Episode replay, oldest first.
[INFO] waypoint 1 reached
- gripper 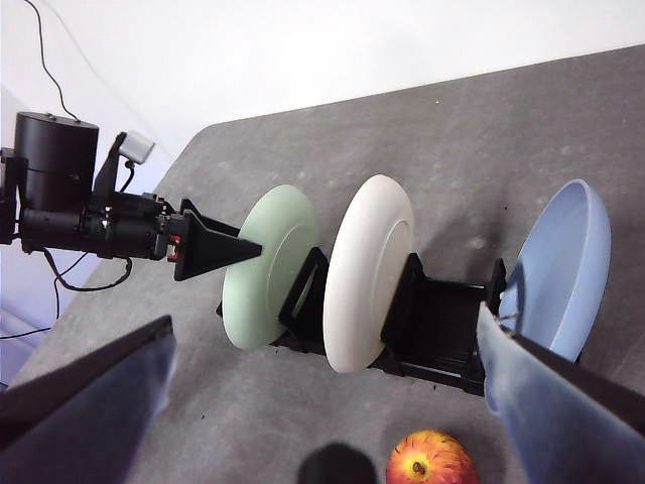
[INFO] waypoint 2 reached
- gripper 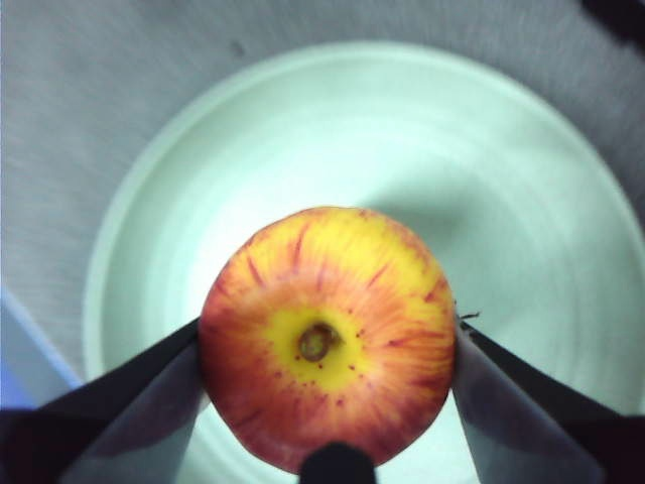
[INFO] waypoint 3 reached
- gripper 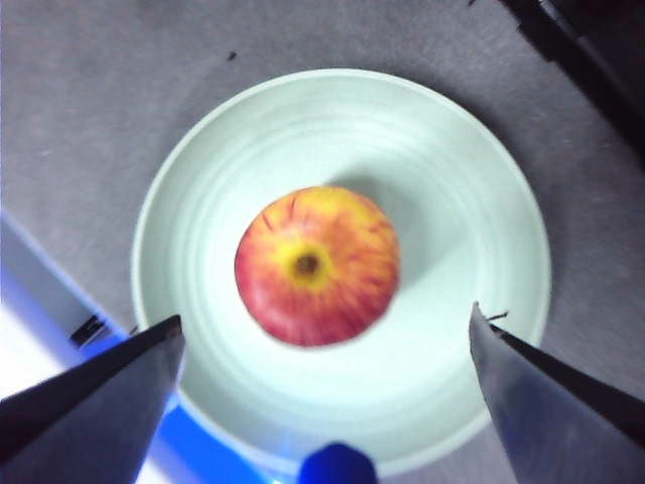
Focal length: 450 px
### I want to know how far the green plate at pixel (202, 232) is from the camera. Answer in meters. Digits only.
0.238

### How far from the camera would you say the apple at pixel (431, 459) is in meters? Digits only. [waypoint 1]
0.366

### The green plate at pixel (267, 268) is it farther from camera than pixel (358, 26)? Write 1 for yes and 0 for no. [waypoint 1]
0

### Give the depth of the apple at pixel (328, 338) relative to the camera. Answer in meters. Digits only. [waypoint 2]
0.108

